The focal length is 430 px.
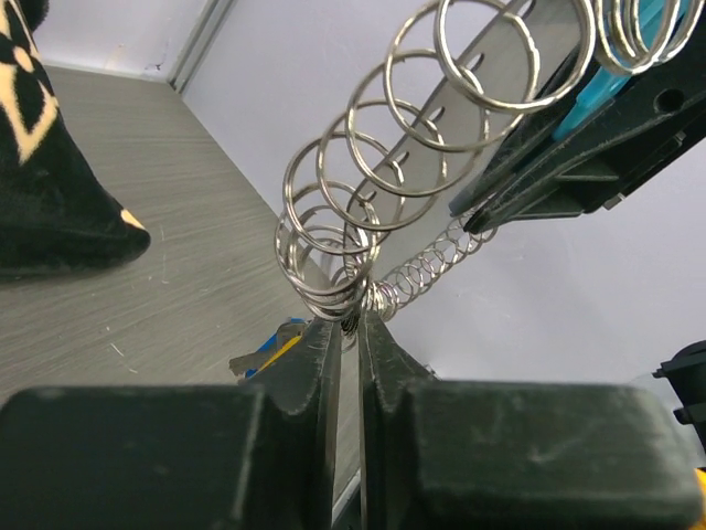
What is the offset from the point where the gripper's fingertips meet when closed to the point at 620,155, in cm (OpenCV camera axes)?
(11.5, -6.4, 3.2)

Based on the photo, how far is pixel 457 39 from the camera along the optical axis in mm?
626

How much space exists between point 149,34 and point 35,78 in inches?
18.22

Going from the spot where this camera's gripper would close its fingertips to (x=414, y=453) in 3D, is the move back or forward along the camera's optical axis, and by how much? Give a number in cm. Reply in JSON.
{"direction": "back", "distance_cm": 11.4}

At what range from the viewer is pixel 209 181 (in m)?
0.698

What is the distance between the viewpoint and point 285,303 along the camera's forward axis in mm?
634

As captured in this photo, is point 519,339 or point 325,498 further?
point 519,339

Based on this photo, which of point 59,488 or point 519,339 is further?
point 519,339

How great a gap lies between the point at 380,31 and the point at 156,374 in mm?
583

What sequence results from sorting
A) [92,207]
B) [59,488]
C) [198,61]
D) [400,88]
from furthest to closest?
[198,61], [400,88], [92,207], [59,488]

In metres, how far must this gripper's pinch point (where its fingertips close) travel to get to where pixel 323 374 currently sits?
0.063

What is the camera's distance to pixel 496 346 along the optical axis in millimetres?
720

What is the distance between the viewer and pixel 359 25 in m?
0.681

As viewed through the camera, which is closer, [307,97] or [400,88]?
[400,88]

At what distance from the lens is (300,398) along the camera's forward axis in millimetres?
73

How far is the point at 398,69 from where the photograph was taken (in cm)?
67.4

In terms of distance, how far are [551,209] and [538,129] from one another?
48 mm

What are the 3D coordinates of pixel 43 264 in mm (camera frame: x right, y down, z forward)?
(-280, -2, 387)

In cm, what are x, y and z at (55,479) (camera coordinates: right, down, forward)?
(-2.1, 1.5, 3.1)

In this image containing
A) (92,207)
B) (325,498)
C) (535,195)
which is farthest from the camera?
(92,207)

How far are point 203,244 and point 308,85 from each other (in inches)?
13.43

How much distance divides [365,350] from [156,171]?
0.620 m

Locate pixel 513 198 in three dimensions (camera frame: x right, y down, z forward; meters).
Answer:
(0.060, -0.026, 0.161)

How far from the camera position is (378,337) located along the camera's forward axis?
0.112m

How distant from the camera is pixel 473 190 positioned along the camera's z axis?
0.165m

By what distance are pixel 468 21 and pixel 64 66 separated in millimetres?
601

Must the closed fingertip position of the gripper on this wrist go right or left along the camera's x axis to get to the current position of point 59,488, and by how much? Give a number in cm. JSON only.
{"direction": "left", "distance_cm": 1.9}
